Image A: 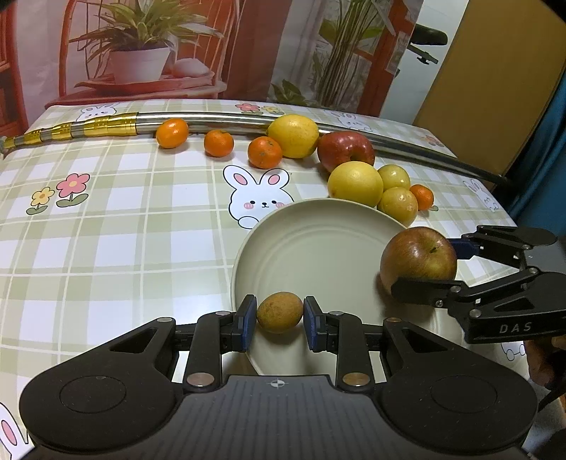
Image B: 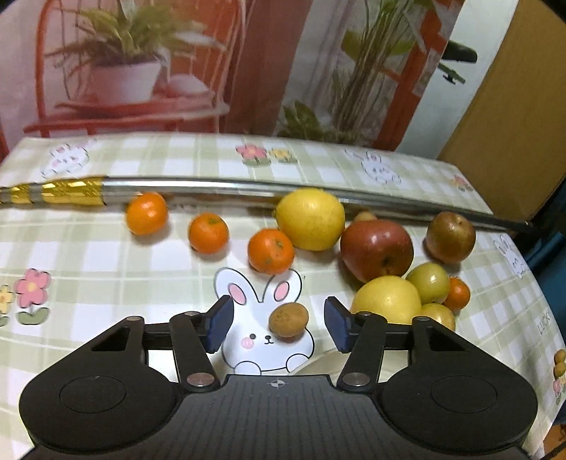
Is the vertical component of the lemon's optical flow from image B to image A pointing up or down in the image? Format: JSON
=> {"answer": "up"}
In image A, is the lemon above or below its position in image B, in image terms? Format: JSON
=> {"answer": "above"}
